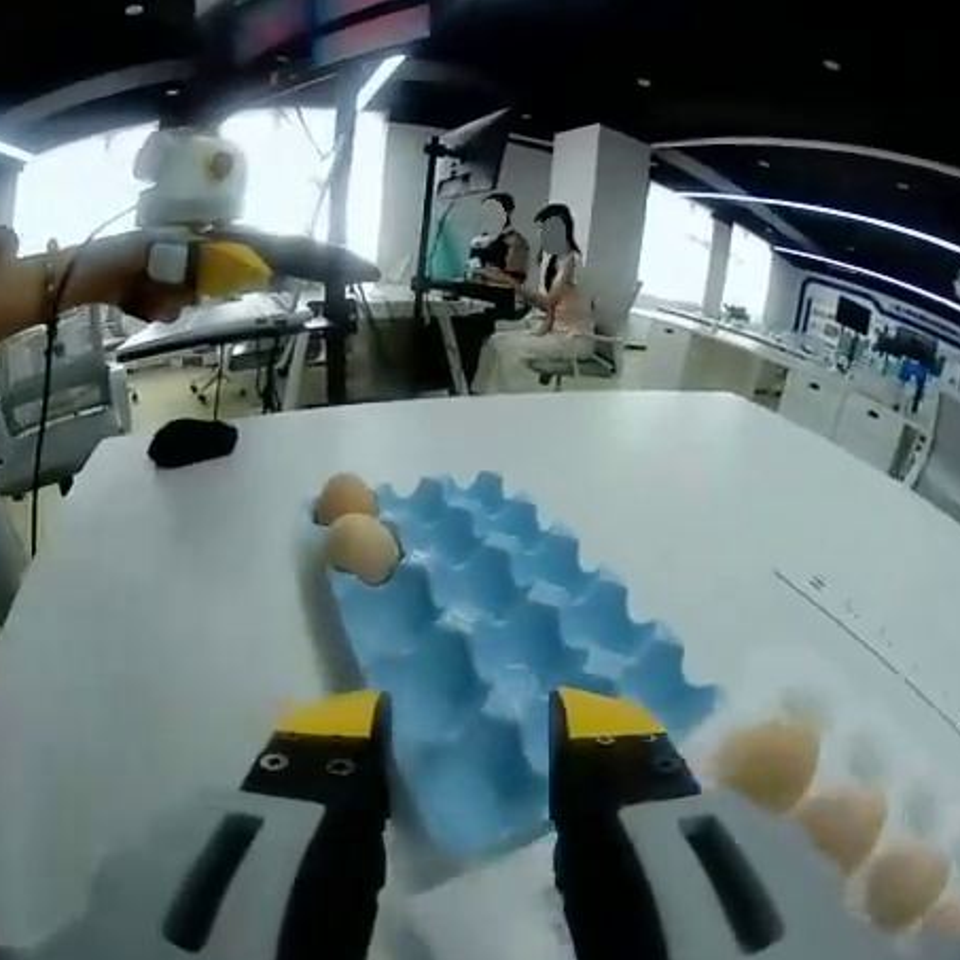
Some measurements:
**Give your best guess for how wide the smooth tan egg at pixel column 363, row 545 is. Report lengths in millimeters.**
39

**I want to know how far the blue egg tray at pixel column 490, row 617 is from the smooth tan egg at pixel column 363, row 545. Report lengths in millimeters.**
73

